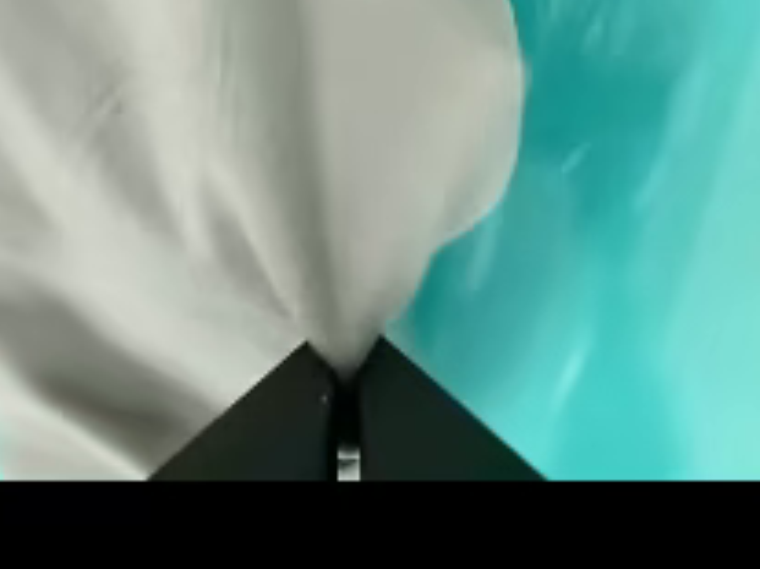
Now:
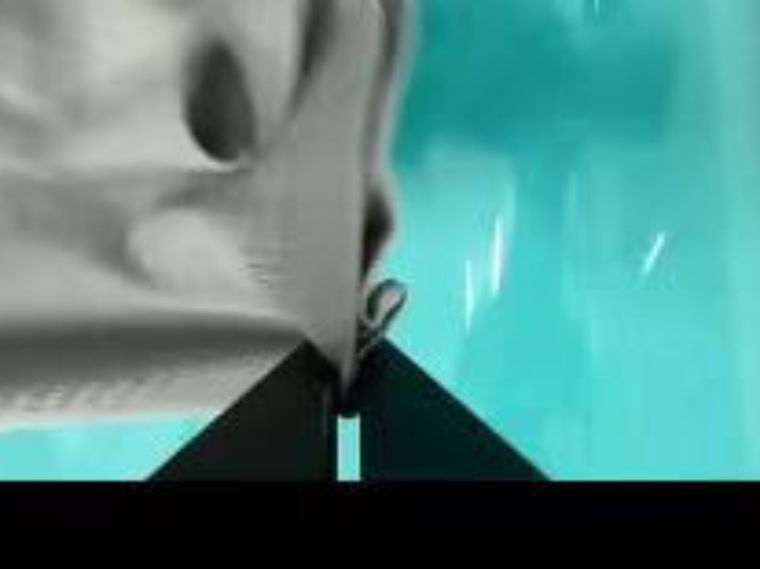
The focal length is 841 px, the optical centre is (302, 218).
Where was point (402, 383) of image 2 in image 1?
on the gripper
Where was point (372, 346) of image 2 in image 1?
on the gripper
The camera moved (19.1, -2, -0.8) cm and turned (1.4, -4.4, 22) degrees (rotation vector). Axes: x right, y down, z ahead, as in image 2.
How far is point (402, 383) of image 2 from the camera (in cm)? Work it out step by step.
Same point in image 1: it moves with the camera, so can't triangulate
Depth by eye ≈ 13.7 cm
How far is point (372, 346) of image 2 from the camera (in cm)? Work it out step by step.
Same point in image 1: it moves with the camera, so can't triangulate
Depth by eye ≈ 15.3 cm
